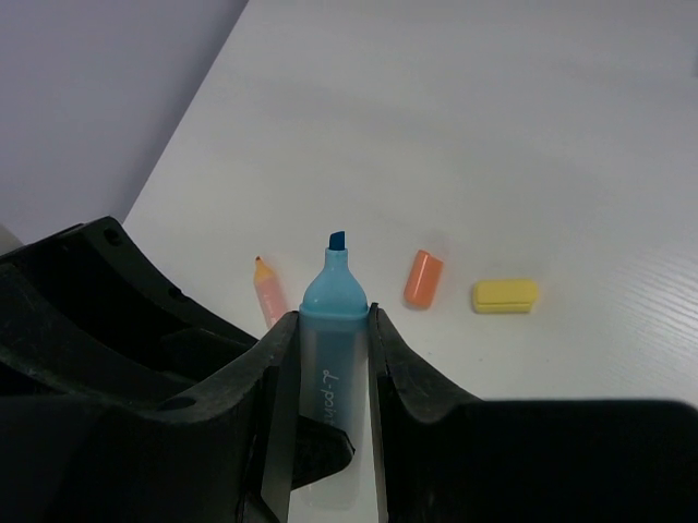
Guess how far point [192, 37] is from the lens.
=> 21.5 inches
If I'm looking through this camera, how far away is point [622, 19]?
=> 12.9 inches
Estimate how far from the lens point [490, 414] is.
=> 1.3 inches
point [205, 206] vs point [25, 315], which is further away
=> point [205, 206]
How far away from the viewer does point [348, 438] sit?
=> 5.8 inches
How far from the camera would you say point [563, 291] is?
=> 11.7 inches
